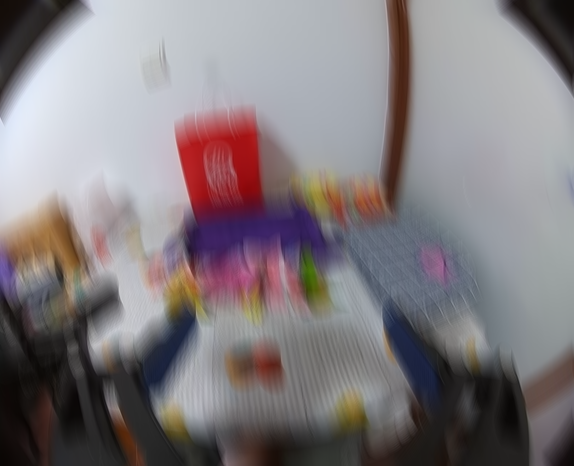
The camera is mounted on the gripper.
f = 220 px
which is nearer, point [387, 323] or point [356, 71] Between point [387, 323] and point [356, 71], the one more in the foreground is point [387, 323].
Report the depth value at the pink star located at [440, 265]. The pink star located at [440, 265] sits 15.7 in from the camera.
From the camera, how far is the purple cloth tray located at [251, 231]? The purple cloth tray located at [251, 231] appears at a camera distance of 22.4 in.
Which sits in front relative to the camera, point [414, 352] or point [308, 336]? Between point [414, 352] and point [308, 336], the one closer to the camera is point [414, 352].
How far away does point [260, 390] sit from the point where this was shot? From the viewpoint of this photo, point [260, 390] is 9.9 in away.
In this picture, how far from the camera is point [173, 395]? Measured from the camera, point [173, 395] is 9.0 in away.
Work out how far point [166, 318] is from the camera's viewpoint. Relative to the camera, point [166, 318] sits at a depth of 13.3 in.
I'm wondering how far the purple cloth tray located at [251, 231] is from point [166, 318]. A straight line from point [166, 318] to the purple cloth tray located at [251, 231] would be 12.2 in long.
